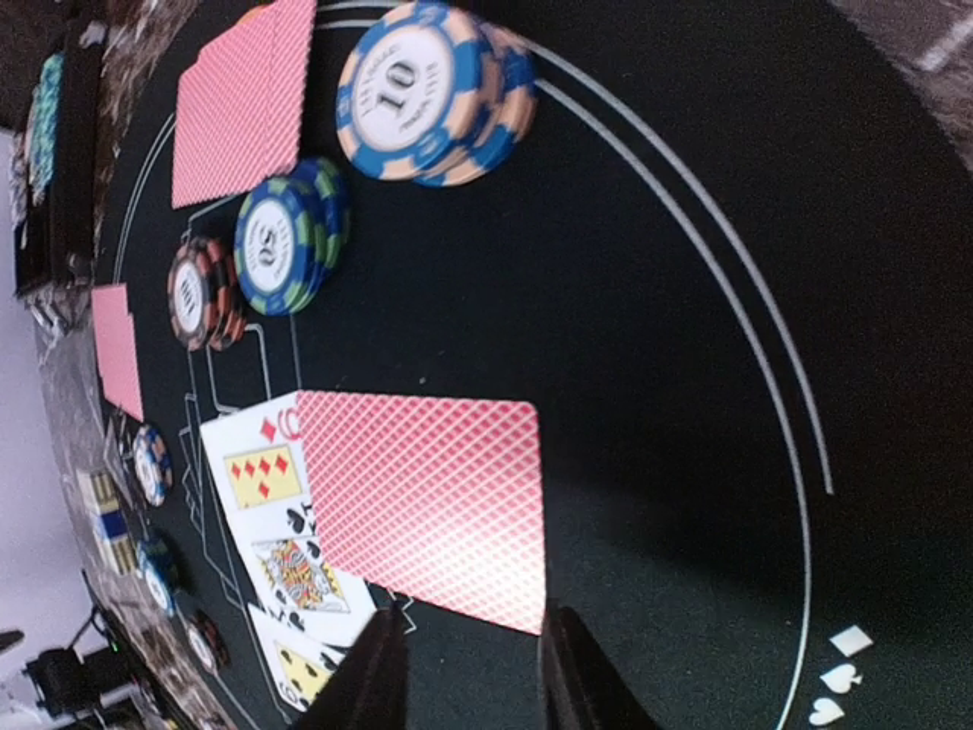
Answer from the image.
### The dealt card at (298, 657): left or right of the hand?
left

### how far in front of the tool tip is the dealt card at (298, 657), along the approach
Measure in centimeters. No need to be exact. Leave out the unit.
6

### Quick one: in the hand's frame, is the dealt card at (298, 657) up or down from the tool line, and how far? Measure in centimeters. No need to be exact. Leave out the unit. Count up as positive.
-12

